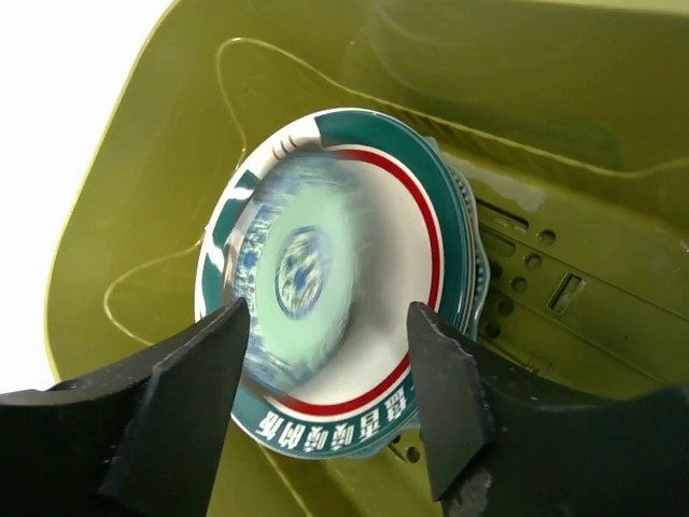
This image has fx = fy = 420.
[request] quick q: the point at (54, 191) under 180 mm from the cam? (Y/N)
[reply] N
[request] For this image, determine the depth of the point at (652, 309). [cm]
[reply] approximately 20.5 cm
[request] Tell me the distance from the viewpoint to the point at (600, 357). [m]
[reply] approximately 0.215 m
